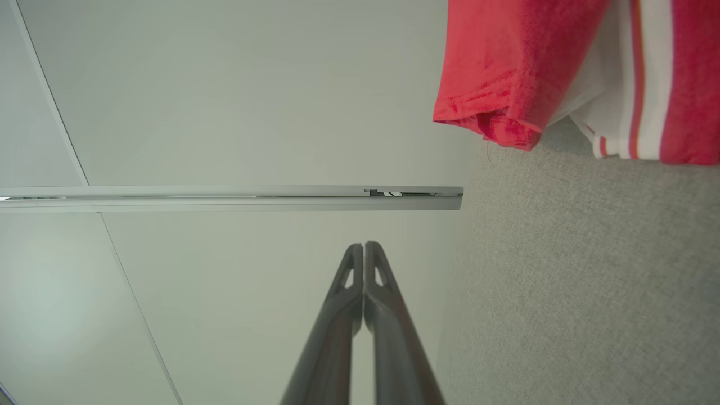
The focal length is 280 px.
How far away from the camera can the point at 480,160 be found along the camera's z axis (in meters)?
0.335

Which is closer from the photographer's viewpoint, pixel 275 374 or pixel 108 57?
pixel 108 57

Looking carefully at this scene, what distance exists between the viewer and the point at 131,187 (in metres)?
0.749

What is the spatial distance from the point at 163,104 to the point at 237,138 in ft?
0.616

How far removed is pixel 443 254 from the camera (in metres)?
0.812

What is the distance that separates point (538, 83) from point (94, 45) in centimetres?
91.4

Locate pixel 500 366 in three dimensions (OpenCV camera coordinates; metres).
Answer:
(0.137, 0.135, 0.258)

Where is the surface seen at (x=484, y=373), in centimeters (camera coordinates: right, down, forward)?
(13.8, 16.0, 29.3)

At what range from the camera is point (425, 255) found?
2.681 feet

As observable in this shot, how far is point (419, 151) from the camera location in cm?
69.0

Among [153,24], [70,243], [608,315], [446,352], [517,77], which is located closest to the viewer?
[517,77]

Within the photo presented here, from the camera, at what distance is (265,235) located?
80.4 centimetres

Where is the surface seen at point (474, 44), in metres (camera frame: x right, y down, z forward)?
(0.069, -0.106, 0.159)

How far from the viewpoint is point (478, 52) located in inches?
6.18

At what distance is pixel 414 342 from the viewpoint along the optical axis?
0.064 m

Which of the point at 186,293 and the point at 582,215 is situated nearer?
the point at 582,215

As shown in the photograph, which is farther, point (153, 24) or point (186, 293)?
point (186, 293)

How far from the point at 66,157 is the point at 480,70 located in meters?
1.016

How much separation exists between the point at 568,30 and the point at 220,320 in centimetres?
107.3

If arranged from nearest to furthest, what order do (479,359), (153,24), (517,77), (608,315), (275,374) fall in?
(517,77) → (608,315) → (479,359) → (153,24) → (275,374)

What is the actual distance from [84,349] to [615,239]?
152.5cm

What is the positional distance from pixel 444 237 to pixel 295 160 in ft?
1.513

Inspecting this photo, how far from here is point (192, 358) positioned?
1016 millimetres
